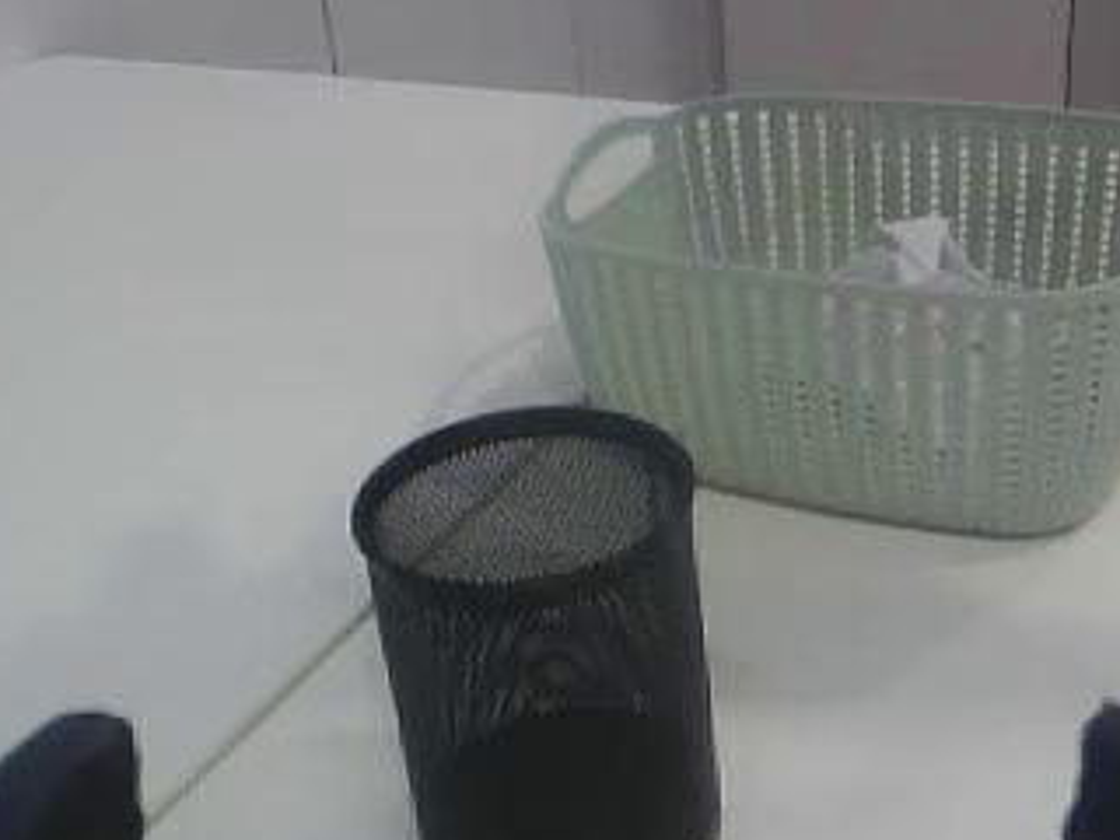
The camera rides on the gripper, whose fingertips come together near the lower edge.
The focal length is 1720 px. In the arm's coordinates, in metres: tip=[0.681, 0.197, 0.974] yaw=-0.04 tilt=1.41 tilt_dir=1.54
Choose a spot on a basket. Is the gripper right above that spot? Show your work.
Basket: pixel (985, 404)
Spot straight below the gripper: below the image
Gap right in the image ≈ 0.105 m
Gap up in the image ≈ 0.364 m
Image right, in the arm's axes = (cos(yaw), sin(yaw)) = (cos(-0.04), sin(-0.04)) = (0.999, -0.040)
Image up, in the arm's axes = (-sin(yaw), cos(yaw)) = (0.040, 0.999)
Move = gap right × image right + gap up × image up = 0.105 × (0.999, -0.040) + 0.364 × (0.040, 0.999) = (0.119, 0.359) m
Target = tip + move = (0.681, 0.197) + (0.119, 0.359) = (0.800, 0.556) m
Distance to move = √(0.119² + 0.359²) = 0.378 m
Lined up (within 0.02 m)? 0.378 ≥ 0.02, so no
